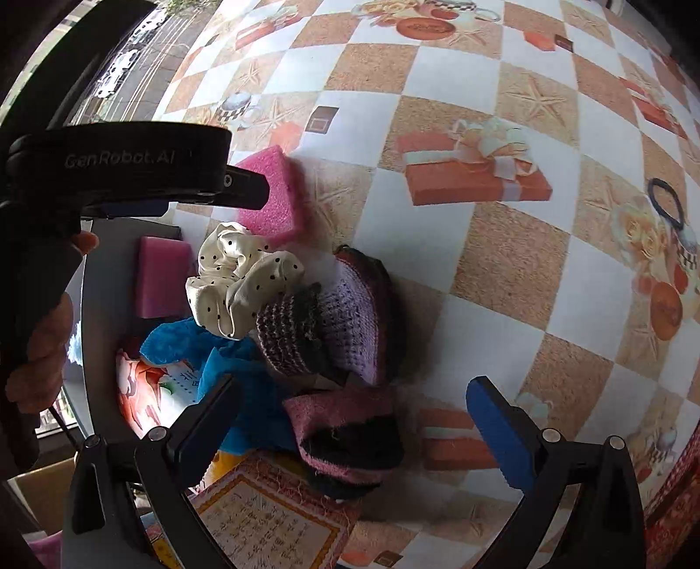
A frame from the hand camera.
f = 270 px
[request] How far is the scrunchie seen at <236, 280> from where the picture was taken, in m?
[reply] Somewhere near 0.136 metres.
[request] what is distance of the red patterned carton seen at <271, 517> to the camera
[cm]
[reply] I'd estimate 9.9 centimetres.
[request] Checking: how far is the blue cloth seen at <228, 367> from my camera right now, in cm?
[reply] Depth: 14.4 centimetres.
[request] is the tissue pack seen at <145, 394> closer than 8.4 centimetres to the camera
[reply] no
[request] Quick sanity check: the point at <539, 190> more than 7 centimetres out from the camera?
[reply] yes
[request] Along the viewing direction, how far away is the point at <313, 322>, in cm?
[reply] It's roughly 12.4 centimetres from the lens.
